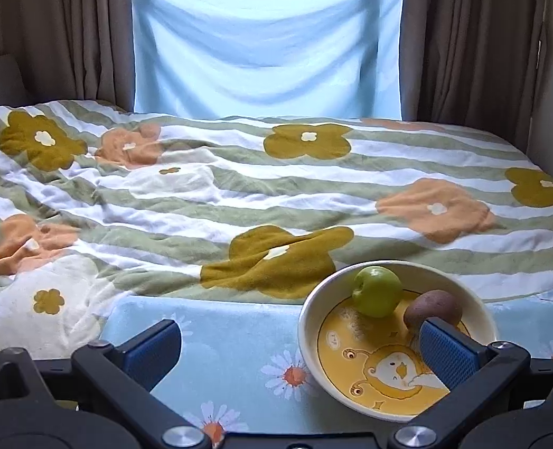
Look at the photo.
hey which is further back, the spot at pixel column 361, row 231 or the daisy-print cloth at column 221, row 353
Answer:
The spot at pixel column 361, row 231 is the more distant one.
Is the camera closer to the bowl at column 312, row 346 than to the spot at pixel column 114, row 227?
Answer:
yes
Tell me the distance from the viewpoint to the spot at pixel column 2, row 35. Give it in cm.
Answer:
Roughly 122.8 centimeters.
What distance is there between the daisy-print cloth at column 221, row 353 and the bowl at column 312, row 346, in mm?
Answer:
93 millimeters or so.
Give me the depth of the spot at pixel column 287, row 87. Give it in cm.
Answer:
155.2 centimeters, roughly.
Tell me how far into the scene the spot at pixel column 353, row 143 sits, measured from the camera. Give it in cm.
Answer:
It's roughly 114.3 centimeters from the lens.
